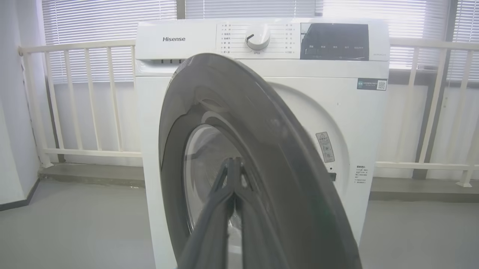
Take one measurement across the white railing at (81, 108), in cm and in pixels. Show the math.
Real size ≈ 74.6 cm
Edges: (76, 43), (85, 155)
Size in the image = √((85 - 76)² + (155 - 43)²) = 112 px
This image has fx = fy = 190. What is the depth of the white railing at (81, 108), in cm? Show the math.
Distance = focal length · real size / size in the image = 190 · 74.6 / 112 = 126.6 cm
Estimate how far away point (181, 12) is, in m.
1.156
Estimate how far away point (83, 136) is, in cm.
130.8
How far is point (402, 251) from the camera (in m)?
0.764
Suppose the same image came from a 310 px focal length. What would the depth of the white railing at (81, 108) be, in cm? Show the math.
Distance = focal length · real size / size in the image = 310 · 74.6 / 112 = 206.5 cm
